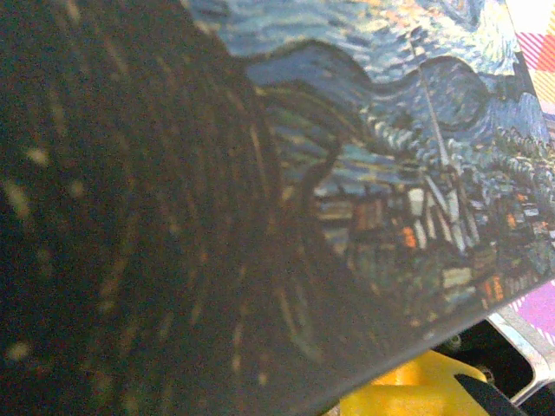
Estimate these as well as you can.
<question>Looking at this photo, what's the depth of the spot at (408, 32), in centimetres?</question>
<answer>7.3</answer>
<question>How far does the camera sit from the spot at (492, 350), in centimetres?</question>
<answer>14.1</answer>
<question>Please tell me the depth of the spot at (437, 129) as seen from the camera. I need it in centimetres.</question>
<answer>7.1</answer>
<question>How far from the camera would you say the spot at (381, 68) is, in centimetres?</question>
<answer>6.6</answer>
<question>What's the depth of the spot at (263, 175) in this frame, in centimetres?</question>
<answer>5.1</answer>
